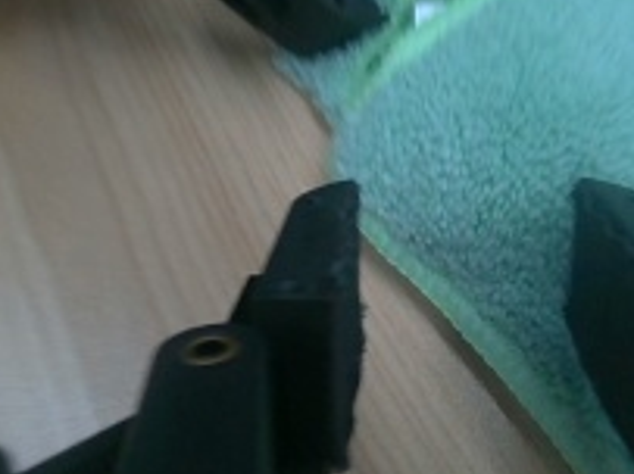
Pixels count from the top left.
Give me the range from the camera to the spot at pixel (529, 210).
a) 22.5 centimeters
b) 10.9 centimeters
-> b
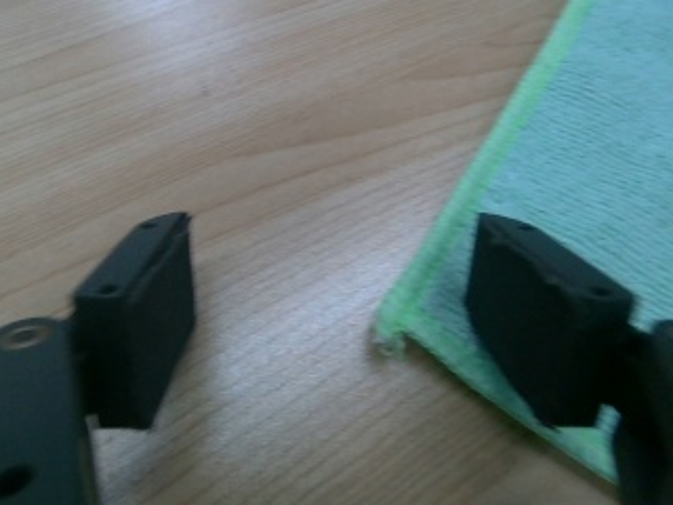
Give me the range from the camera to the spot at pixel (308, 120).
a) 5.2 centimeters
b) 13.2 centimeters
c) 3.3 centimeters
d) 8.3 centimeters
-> b
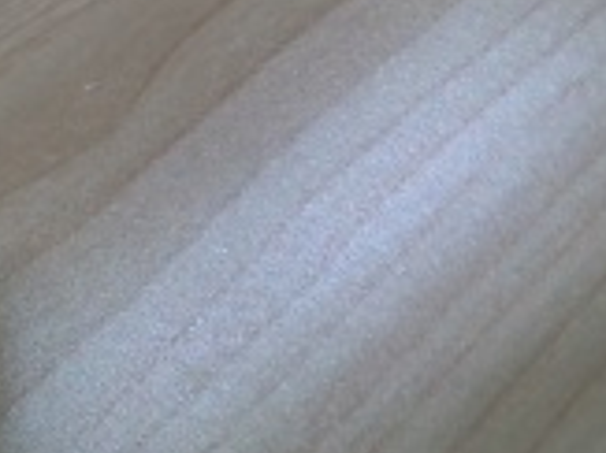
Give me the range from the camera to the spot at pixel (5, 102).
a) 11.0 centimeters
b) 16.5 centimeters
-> a
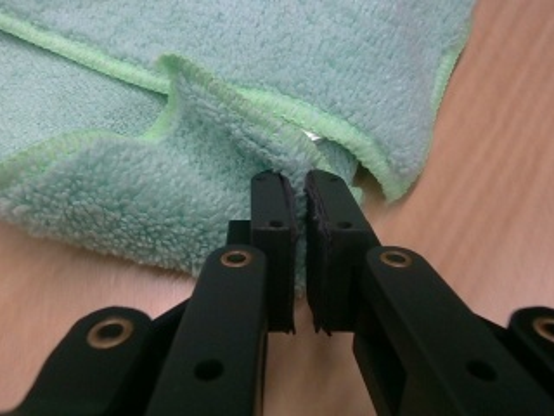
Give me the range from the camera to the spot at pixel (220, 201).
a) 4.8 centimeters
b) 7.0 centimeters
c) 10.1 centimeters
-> c
